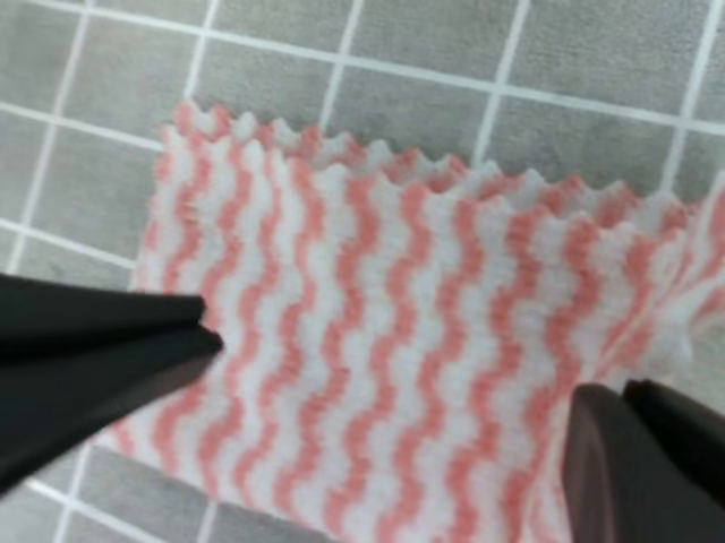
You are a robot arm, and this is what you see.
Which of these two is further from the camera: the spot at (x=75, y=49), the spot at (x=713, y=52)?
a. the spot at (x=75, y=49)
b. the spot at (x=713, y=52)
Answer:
a. the spot at (x=75, y=49)
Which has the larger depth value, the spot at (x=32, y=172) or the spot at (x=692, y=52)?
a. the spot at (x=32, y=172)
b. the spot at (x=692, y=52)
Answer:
a. the spot at (x=32, y=172)
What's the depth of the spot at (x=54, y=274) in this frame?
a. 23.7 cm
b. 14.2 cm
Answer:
a. 23.7 cm
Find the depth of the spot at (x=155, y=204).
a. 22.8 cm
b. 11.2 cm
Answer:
a. 22.8 cm
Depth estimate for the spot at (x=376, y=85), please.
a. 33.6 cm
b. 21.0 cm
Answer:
b. 21.0 cm
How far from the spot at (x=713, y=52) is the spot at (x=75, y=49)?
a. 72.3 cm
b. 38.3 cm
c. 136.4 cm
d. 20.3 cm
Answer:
d. 20.3 cm
